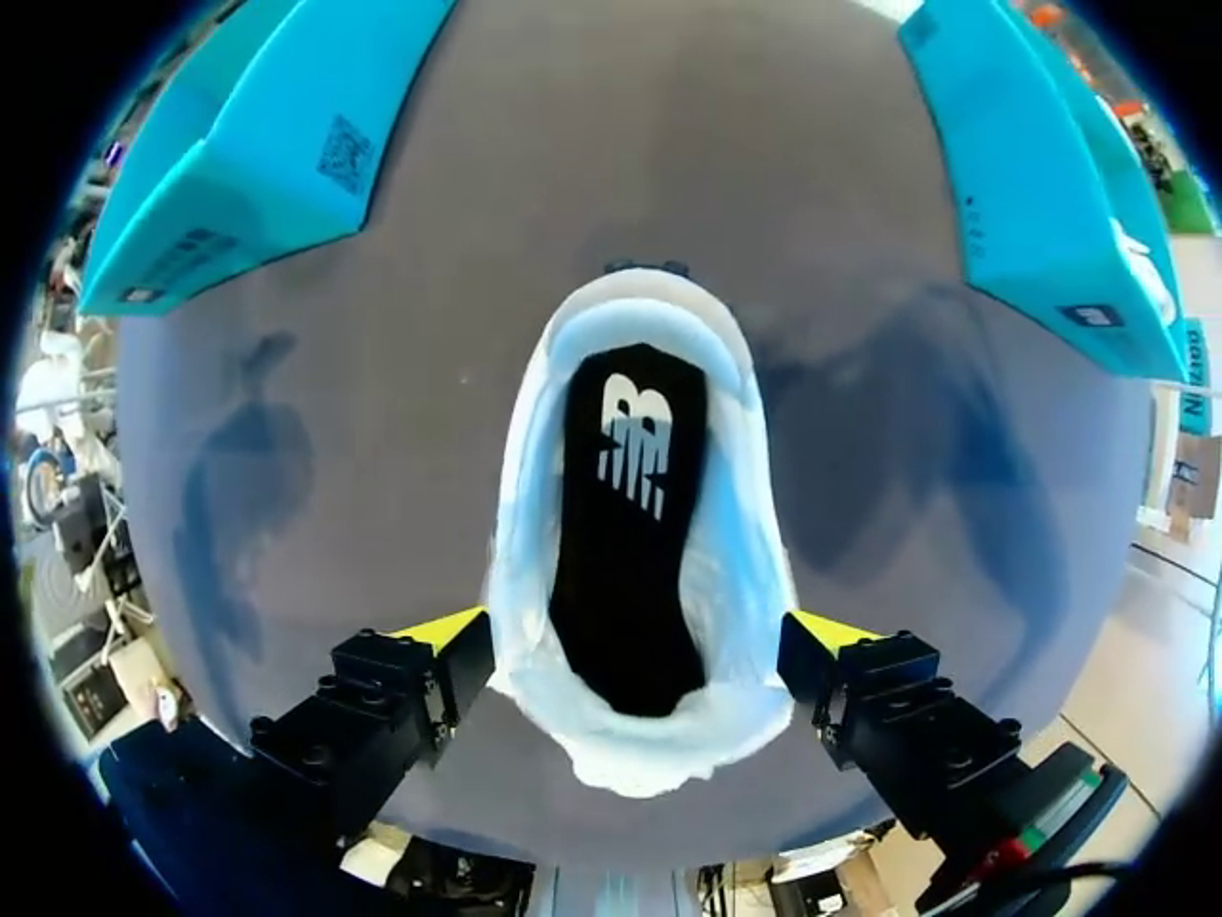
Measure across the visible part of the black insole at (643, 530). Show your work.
True size ≈ 5.4 cm
Edges: (562, 530), (688, 531)
Size in the image = √((688 - 562)² + (531 - 530)²) = 126 px
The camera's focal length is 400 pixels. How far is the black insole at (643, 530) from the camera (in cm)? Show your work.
Distance from the camera = focal length · true size / size in the image = 400 · 5.4 / 126 = 17.1 cm
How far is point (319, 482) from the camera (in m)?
0.21
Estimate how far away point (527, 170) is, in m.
0.17
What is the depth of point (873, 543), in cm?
22.6
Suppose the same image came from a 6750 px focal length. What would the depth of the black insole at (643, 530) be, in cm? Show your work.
Distance from the camera = focal length · true size / size in the image = 6750 · 5.4 / 126 = 289.3 cm
